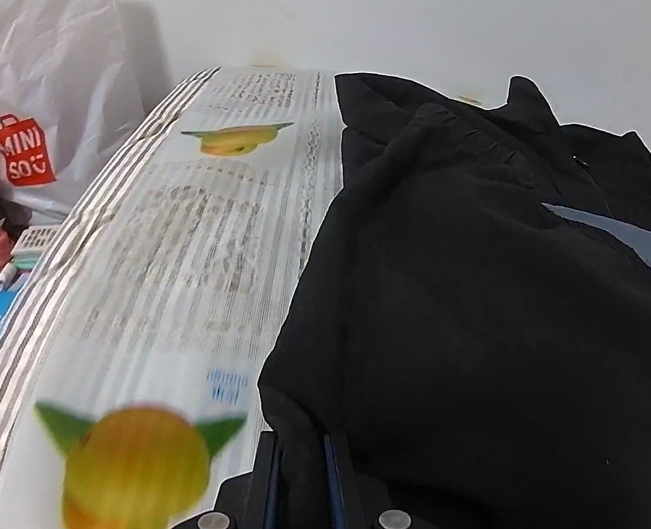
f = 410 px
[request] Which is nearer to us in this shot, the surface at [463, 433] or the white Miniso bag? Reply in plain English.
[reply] Between the surface at [463, 433] and the white Miniso bag, the one more in the foreground is the surface at [463, 433].
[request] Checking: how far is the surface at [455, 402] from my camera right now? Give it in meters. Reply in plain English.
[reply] In this image, the depth of the surface at [455, 402] is roughly 0.127 m.
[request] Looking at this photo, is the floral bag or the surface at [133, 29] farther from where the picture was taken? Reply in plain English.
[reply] I don't see any floral bag in this image.
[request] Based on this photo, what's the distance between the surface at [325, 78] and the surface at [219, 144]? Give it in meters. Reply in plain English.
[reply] From the surface at [325, 78] to the surface at [219, 144] it is 0.207 m.
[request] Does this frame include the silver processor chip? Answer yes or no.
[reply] No
